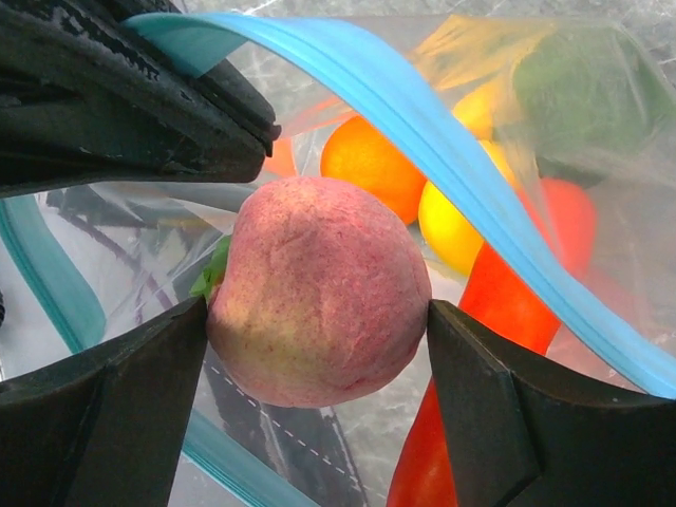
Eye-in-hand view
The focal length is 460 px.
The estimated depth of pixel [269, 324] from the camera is 5 in.
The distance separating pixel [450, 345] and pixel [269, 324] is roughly 2 in.
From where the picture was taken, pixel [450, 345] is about 5 in away.
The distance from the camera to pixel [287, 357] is 5 in.
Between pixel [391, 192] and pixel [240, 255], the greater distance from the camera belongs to pixel [391, 192].
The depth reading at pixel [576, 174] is 11 in.
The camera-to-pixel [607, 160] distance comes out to 11 in.
